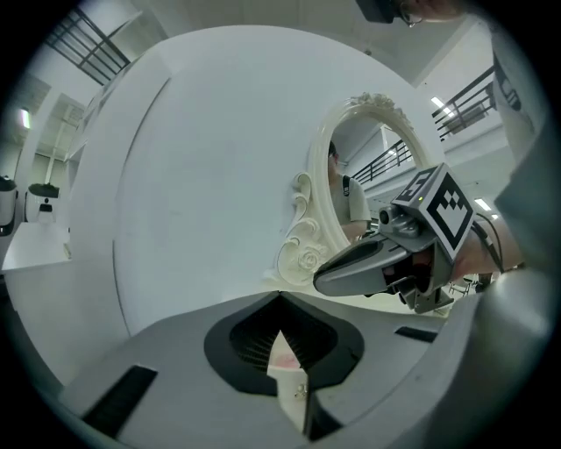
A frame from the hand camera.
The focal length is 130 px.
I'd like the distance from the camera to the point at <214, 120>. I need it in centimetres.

The distance between the lens and the point at <214, 120> is 39.4cm.

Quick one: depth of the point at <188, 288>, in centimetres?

The point at <188, 288> appears at a camera distance of 39.1cm.

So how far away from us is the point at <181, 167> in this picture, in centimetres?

Seen from the camera, the point at <181, 167> lies at a depth of 39.6cm.

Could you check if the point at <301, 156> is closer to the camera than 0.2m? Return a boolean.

false

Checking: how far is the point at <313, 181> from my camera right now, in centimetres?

The depth of the point at <313, 181> is 34.2cm.

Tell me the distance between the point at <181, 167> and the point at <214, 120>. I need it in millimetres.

A straight line from the point at <181, 167> to the point at <214, 120> would be 218mm long.

